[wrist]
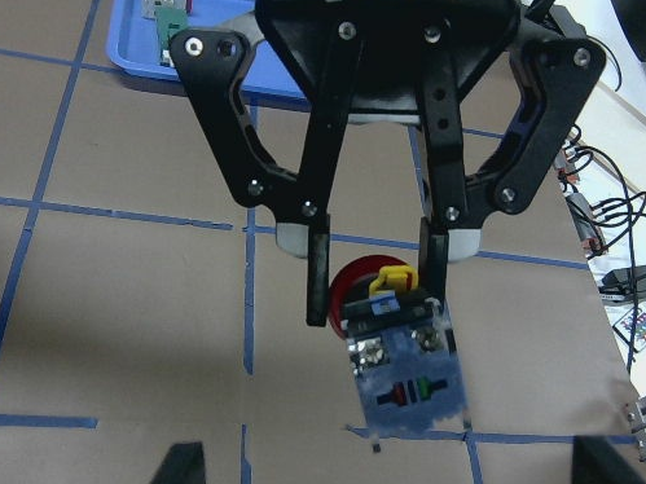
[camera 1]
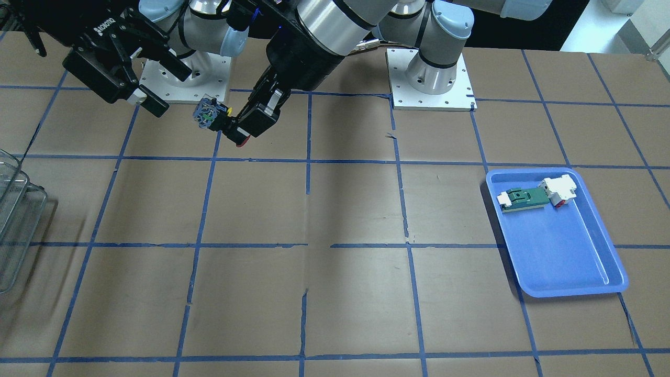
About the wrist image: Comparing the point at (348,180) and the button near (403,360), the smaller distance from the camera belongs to the button near (403,360).
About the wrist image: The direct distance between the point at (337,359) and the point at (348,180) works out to 264 mm.
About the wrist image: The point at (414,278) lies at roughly 210 mm from the camera.
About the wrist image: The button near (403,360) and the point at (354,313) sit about 21 mm from each other.
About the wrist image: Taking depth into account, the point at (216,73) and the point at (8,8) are 813 mm apart.
